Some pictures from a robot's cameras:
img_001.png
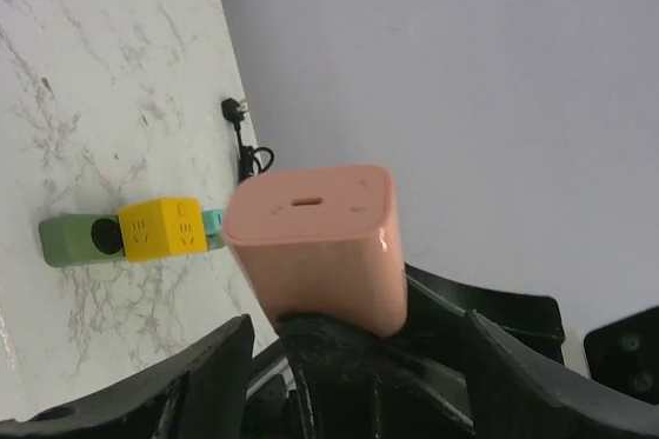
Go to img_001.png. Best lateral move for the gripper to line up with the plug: left.
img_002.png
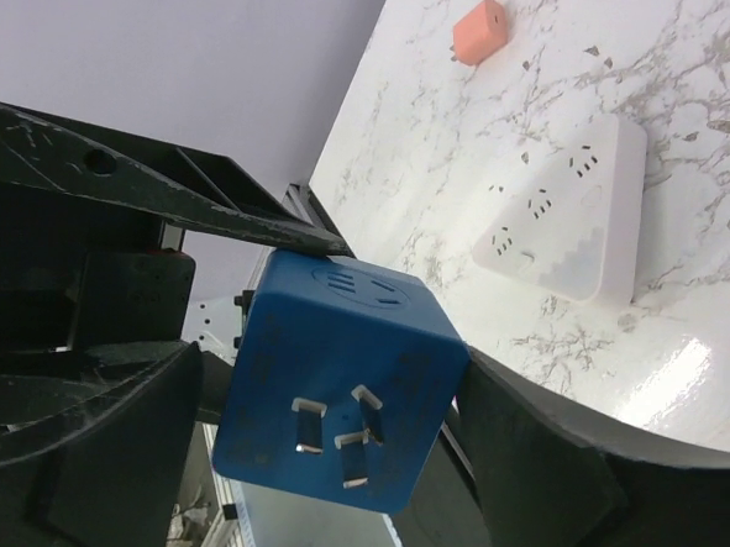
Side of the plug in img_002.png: right.
